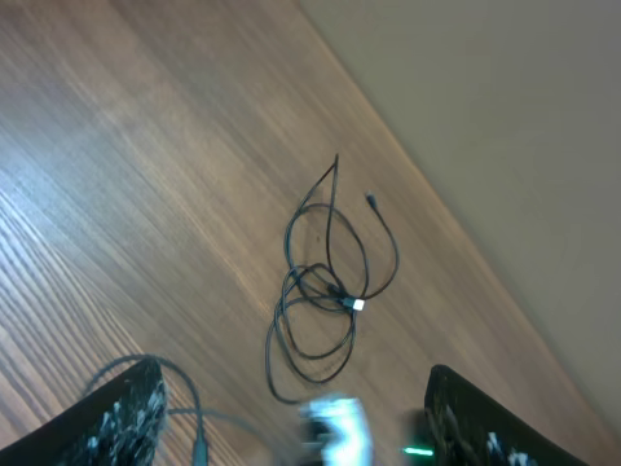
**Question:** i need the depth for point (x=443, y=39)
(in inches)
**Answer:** 22.5

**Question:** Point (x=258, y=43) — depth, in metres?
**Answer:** 0.597

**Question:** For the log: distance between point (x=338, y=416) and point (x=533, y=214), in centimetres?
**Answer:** 45.9

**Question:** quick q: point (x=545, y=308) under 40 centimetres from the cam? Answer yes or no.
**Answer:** No.

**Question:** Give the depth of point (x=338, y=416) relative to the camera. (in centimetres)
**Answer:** 36.8

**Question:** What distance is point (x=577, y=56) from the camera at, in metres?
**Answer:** 0.492

